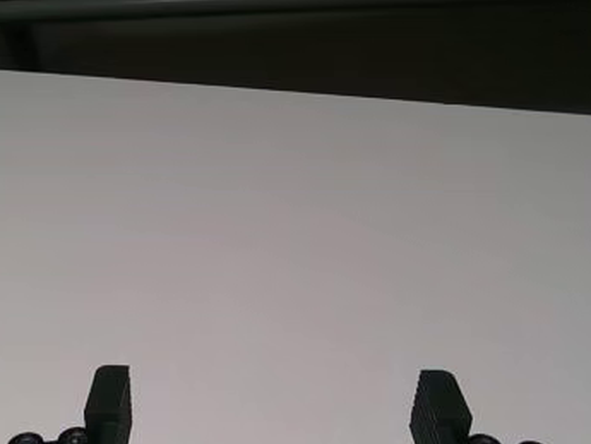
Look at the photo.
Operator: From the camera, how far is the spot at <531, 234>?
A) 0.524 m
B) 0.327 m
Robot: B)
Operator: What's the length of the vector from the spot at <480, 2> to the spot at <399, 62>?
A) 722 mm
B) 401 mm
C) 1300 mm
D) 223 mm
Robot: D)
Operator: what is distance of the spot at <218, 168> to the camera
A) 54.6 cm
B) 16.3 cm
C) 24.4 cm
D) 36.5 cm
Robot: D)
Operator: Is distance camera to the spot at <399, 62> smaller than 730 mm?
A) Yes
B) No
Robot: B)
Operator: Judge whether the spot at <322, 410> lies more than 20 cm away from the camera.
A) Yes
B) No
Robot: A)
